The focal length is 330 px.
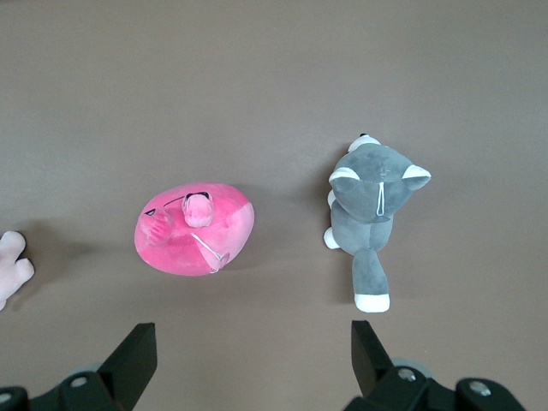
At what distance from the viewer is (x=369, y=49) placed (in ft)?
1.928

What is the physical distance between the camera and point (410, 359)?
62.2cm

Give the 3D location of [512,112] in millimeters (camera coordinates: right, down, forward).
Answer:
(428, -171, 594)

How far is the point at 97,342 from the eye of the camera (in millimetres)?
620

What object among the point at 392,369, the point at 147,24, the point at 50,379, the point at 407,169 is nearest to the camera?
the point at 392,369

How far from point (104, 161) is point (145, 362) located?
548 millimetres

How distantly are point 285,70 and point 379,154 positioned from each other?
249mm

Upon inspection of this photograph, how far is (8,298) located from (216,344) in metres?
0.397

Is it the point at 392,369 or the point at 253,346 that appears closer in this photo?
the point at 392,369

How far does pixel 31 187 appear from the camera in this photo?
1.976 ft

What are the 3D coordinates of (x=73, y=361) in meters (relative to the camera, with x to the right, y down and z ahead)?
(-0.385, 0.294, 0.622)

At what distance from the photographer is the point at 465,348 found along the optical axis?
62.0 centimetres

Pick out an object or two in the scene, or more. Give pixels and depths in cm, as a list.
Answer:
- toy (195, 231): 45.7 cm

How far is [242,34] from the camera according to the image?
58.6 cm

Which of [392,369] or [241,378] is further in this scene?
[241,378]

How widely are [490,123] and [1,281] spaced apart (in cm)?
89.4

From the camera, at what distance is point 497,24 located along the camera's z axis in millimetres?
585

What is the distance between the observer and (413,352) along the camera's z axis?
0.621 metres
